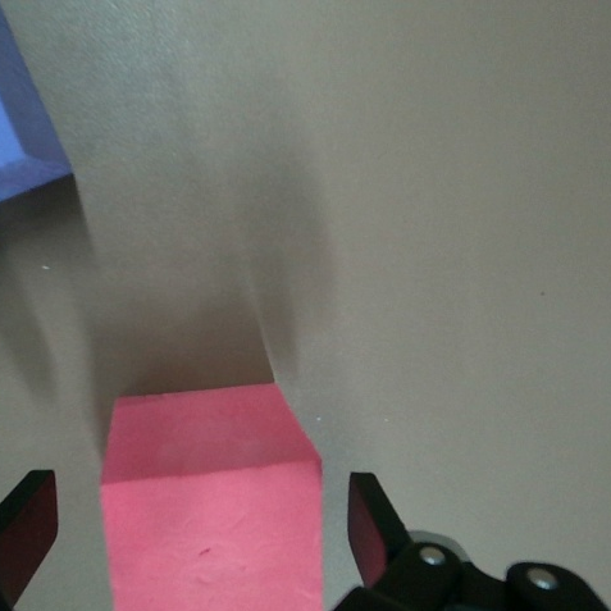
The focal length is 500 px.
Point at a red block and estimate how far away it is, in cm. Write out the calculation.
Pixel: (210, 479)
Endpoints: (103, 501), (320, 499)
Span in the image = √((320 − 103)² + (501 − 499)²) = 217 px
Physical span ≈ 5.9 cm
Depth = focal length × physical span ÷ span in the image = 500 × 5.9 ÷ 217 = 13.6 cm
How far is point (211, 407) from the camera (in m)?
0.174
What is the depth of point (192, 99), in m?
0.167
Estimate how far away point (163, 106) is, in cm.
16.6
